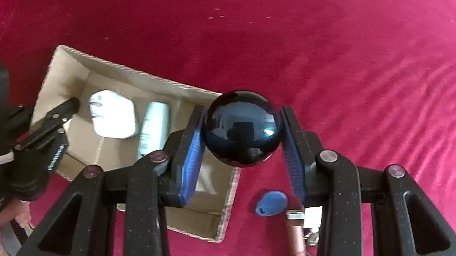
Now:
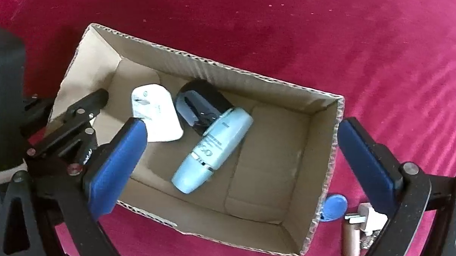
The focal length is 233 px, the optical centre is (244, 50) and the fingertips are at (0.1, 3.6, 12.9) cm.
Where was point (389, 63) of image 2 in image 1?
[328, 65]
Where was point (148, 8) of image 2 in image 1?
[107, 27]
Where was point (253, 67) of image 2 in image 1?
[188, 77]
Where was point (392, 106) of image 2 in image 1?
[333, 106]
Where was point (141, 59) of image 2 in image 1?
[102, 72]
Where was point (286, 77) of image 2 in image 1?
[216, 84]
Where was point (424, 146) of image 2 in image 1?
[373, 146]
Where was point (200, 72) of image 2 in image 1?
[144, 83]
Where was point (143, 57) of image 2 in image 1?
[103, 70]
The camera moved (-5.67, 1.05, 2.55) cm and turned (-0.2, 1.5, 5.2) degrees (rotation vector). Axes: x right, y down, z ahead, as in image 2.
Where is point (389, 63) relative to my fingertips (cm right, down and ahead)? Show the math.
In image 1: (328, 65)
Lens distortion: too large to triangulate
Estimated depth ~ 22.7 cm
Right of the camera ~ 16.5 cm
Down from the camera ~ 1.6 cm
Offset = (right, down, depth) - fingertips = (16.5, 1.6, 22.7) - (0.1, 3.6, 12.9) = (16.4, -2.0, 9.8) cm
Would closing now pinch that exact spot? no
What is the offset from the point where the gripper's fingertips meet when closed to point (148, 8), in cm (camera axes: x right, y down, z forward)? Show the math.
In image 1: (107, 27)
Lens distortion: too large to triangulate
Estimated depth ~ 25.0 cm
Right of the camera ~ -11.1 cm
Down from the camera ~ -4.8 cm
Offset = (right, down, depth) - fingertips = (-11.1, -4.8, 25.0) - (0.1, 3.6, 12.9) = (-11.2, -8.4, 12.1) cm
Would closing now pinch that exact spot? no
